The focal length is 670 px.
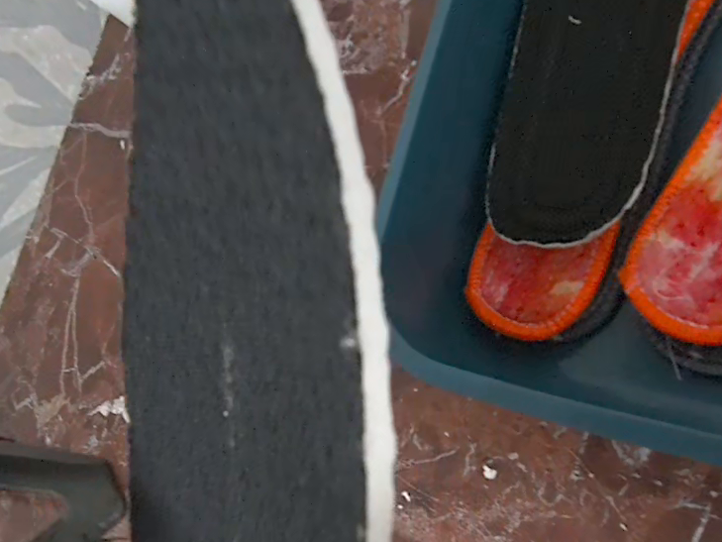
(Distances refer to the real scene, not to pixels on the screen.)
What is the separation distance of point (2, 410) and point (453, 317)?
0.411 meters

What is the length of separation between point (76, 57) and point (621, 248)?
59.6 centimetres

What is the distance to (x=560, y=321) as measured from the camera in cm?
28.2

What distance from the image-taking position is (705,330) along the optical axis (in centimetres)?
25.0

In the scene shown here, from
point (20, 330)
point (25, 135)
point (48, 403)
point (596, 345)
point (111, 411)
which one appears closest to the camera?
point (596, 345)

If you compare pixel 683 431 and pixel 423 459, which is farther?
pixel 423 459

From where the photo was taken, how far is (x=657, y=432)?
0.194 m

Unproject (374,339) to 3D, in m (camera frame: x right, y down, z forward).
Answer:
(0.001, 0.008, 0.076)

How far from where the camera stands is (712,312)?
251mm

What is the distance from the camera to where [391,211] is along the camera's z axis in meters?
0.280

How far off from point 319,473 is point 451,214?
234 millimetres

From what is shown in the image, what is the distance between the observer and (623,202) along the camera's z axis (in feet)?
0.879

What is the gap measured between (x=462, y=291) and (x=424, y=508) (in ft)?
0.310

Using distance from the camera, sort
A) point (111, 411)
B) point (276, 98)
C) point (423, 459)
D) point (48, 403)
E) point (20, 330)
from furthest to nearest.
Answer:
point (20, 330), point (48, 403), point (111, 411), point (423, 459), point (276, 98)

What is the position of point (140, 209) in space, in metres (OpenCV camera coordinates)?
(-0.042, -0.010, 0.129)

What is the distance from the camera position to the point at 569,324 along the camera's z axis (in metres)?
0.281

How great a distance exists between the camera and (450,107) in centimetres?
30.5

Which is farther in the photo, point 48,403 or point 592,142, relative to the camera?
point 48,403

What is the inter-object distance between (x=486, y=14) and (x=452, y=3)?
25mm

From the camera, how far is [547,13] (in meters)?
0.323

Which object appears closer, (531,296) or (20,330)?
(531,296)

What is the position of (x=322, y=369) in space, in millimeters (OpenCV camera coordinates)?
(-5, 12, 82)

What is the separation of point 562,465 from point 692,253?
91 mm
